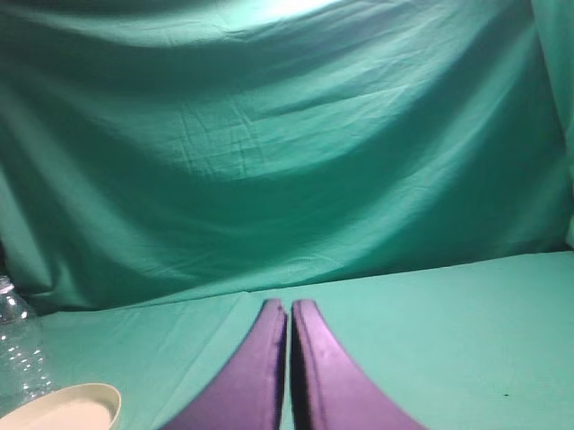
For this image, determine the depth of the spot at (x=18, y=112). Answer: Somewhere near 0.828 m.
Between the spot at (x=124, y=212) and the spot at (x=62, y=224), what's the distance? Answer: 0.127 m or so.
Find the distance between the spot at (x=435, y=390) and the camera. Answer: Approximately 0.420 m.
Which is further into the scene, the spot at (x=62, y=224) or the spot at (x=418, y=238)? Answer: It would be the spot at (x=62, y=224).
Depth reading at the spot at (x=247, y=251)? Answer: Its depth is about 0.786 m.
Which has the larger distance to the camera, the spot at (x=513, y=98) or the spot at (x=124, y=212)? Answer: The spot at (x=124, y=212) is the more distant one.
